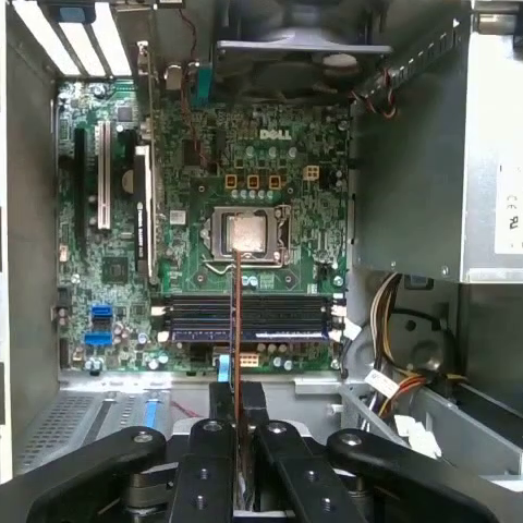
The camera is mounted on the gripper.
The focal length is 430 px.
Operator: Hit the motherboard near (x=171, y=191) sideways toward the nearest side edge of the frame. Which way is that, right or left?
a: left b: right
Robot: a
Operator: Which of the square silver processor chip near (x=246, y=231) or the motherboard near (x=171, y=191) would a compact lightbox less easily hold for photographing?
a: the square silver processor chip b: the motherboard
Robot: b
